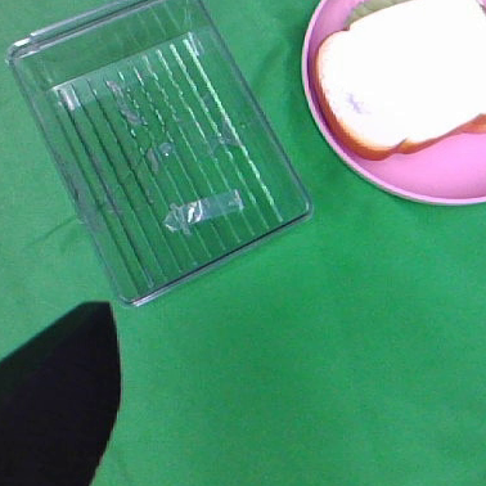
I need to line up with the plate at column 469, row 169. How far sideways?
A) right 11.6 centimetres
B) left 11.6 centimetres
A) right 11.6 centimetres
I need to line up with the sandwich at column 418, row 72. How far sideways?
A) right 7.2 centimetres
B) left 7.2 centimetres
A) right 7.2 centimetres
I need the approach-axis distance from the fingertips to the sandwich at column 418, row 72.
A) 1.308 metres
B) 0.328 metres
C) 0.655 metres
B) 0.328 metres
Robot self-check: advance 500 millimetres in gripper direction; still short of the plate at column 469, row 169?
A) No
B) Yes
A) No
